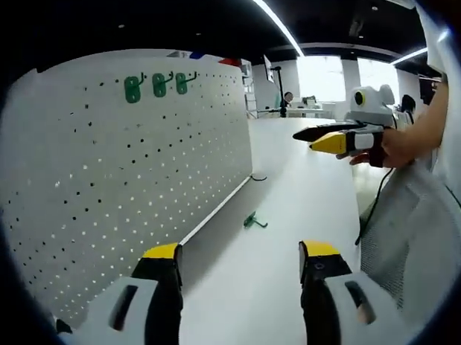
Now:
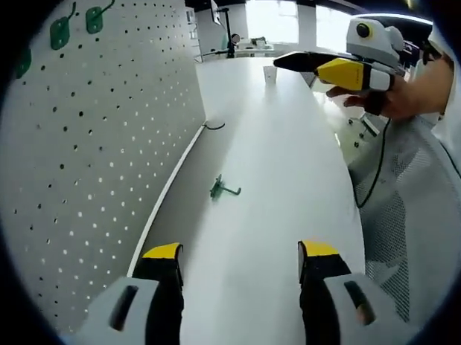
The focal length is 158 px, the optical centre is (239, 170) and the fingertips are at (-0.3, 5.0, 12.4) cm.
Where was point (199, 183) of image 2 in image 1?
[237, 216]
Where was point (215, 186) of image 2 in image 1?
[248, 218]
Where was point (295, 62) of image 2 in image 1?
[309, 135]
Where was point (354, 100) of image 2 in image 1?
[360, 157]
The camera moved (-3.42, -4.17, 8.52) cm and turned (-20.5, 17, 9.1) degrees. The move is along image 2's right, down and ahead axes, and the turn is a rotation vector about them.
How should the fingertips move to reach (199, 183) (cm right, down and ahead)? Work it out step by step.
Same point in image 1: (237, 216)
Lens distortion: small
Without the rotation = (237, 216) rotated by (20.5, -17, -9.1) degrees = (192, 162)
Shift in y = 162 - 183 = -21 px
Pixels from centre = 162 - 170 = -8 px
Depth = (focal length * move down - pixels from centre * move ahead) / shift = (158 * (-4.17) - (-8) * 8.52) / (-21) = (-658.86 - (-68.16)) / (-21) = -590.7 / (-21) = 28.1 cm
Right of the camera = (x - centre x) * depth / focal length = (199 - 239) * 28.1 / 158 = -7.1 cm
Down from the camera = (y - centre y) * depth / focal length = (183 - 170) * 28.1 / 158 = 2.3 cm
Offset = (right, down, depth) - fingertips = (-7.1, 2.3, 28.1) - (-0.3, 5.0, 12.4) = (-6.8, -2.7, 15.7) cm
Would the fingertips close on that exact spot? no
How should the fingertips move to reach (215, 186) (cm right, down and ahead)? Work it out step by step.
Same point in image 1: (248, 218)
Lens distortion: too large to triangulate
Depth by eye ≈ 25.8 cm
Right of the camera = (x - centre x) * depth / focal length = (215 - 239) * 25.8 / 158 = -3.9 cm
Down from the camera = (y - centre y) * depth / focal length = (186 - 170) * 25.8 / 158 = 2.6 cm
Offset = (right, down, depth) - fingertips = (-3.9, 2.6, 25.8) - (-0.3, 5.0, 12.4) = (-3.6, -2.4, 13.4) cm
Would the fingertips close on that exact spot? no
